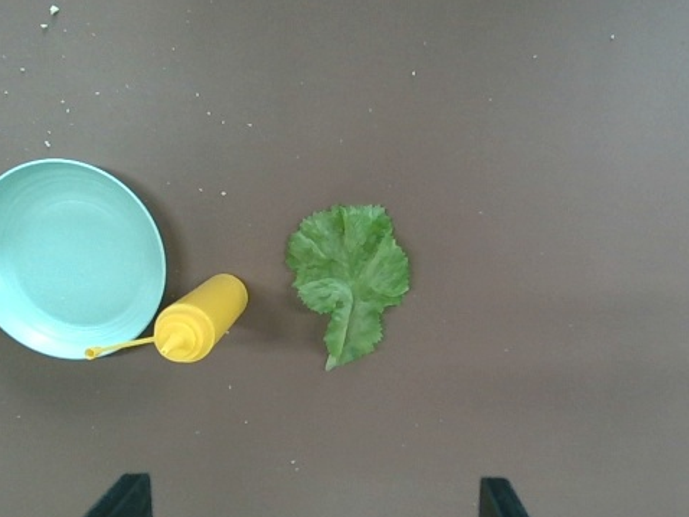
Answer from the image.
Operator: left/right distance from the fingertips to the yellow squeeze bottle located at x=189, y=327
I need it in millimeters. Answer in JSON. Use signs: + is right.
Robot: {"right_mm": -114}
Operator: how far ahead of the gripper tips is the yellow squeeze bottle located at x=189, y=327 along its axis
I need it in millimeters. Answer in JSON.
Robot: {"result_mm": 259}
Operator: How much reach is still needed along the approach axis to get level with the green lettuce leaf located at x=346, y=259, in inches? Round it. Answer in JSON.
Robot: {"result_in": 15}
